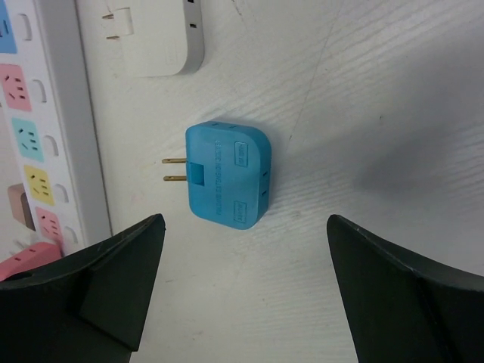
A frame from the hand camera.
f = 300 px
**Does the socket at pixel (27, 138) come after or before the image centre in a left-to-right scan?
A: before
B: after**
A

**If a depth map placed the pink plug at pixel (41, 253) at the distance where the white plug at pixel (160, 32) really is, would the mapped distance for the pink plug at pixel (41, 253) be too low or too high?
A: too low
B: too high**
A

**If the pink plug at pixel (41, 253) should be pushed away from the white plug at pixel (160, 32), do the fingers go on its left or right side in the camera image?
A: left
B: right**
B

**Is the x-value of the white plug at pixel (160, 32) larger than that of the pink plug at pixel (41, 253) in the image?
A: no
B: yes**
B

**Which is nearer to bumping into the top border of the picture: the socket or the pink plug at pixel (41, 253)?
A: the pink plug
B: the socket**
B

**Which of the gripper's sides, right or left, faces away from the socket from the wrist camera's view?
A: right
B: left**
A

